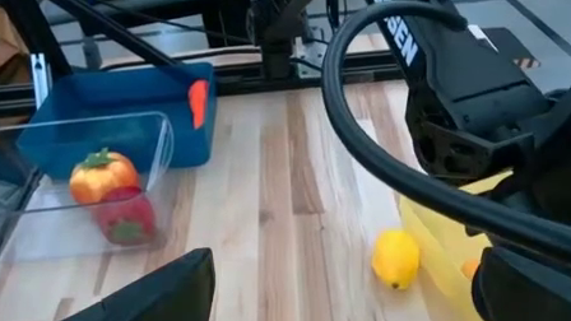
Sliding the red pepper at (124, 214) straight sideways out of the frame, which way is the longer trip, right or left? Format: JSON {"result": "right"}
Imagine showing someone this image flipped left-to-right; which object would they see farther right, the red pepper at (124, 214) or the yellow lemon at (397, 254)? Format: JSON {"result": "the red pepper"}
